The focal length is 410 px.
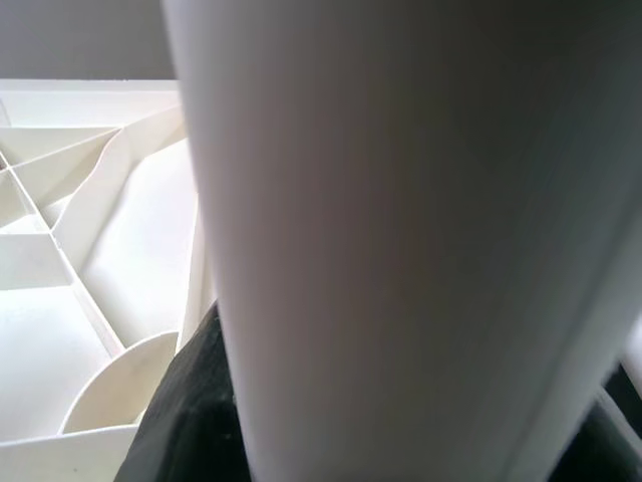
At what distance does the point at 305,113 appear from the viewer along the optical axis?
2.02 inches

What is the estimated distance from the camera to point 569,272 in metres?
0.05

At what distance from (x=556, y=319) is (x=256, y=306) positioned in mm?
43

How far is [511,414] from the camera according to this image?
0.06 metres

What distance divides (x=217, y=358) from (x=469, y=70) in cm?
5.4

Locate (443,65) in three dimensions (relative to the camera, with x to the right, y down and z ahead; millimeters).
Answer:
(14, -19, 46)

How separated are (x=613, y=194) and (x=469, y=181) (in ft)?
0.06

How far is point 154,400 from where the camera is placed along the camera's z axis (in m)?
0.06

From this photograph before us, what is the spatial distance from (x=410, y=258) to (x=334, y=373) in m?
0.02

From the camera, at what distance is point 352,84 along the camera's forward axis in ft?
0.16

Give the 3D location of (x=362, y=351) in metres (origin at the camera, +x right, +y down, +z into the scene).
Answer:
(0.006, 0.016, 0.058)

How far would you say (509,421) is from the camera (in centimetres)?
6.2

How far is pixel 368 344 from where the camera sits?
0.06m

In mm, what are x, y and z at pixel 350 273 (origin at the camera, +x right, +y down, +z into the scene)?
(4, 5, 55)

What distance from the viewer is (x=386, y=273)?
0.175 ft

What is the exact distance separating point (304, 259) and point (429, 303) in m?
0.02

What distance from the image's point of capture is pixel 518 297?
5.3cm

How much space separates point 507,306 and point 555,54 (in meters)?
0.03
